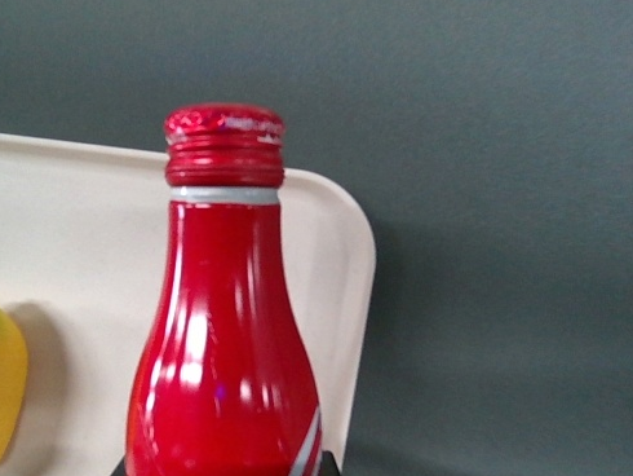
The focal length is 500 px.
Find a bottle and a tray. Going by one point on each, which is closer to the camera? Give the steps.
Bottle: at (224, 414), depth ≈ 11.3 cm
Tray: at (51, 225), depth ≈ 22.4 cm
Comparison: 11.3 < 22.4
Closer to the camera: bottle
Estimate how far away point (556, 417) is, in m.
0.20
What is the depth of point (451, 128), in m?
0.20
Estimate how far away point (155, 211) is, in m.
0.22
